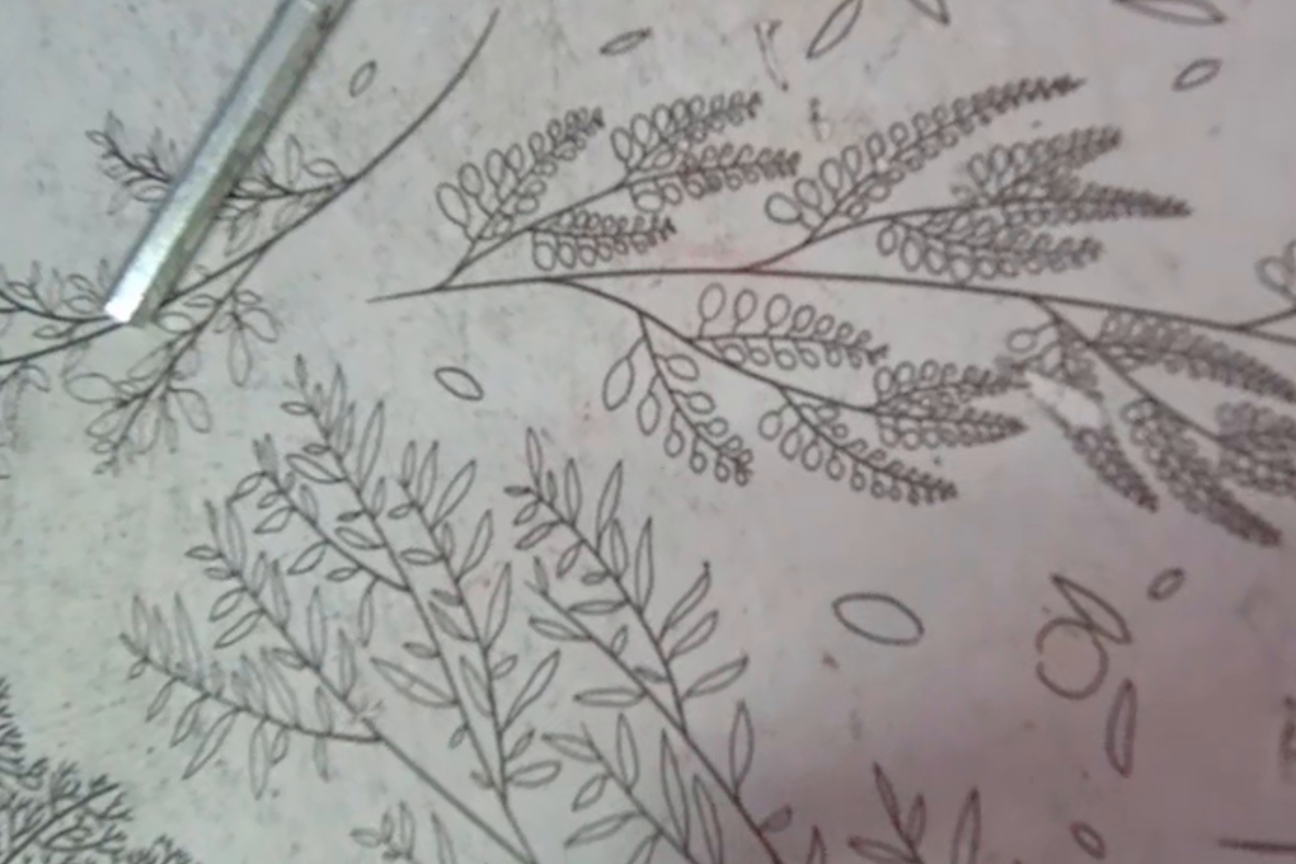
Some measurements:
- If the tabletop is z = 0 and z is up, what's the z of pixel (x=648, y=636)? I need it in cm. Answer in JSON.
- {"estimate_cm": 0.0}
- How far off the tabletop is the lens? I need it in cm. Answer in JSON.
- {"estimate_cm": 11.4}
